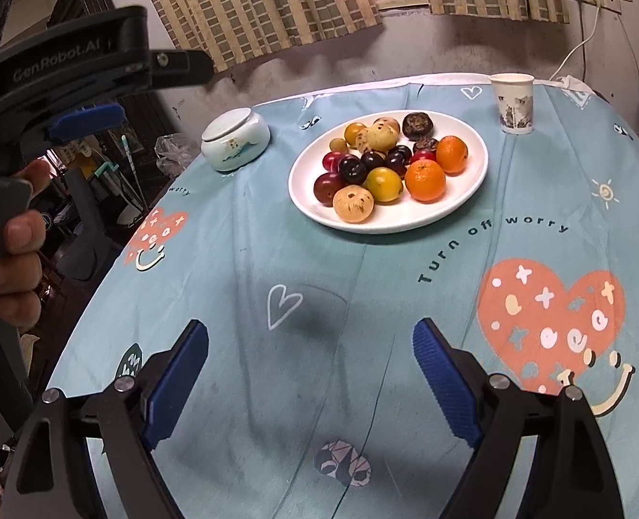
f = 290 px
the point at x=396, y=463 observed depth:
168 mm.
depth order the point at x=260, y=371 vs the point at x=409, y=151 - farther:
The point at x=409, y=151.
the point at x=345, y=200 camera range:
301 mm.
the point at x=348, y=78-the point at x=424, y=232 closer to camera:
The point at x=424, y=232.
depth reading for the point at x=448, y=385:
84 mm.
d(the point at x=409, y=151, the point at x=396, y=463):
335 mm.
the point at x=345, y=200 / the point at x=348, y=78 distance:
942 mm.
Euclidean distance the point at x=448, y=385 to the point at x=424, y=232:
221 mm.
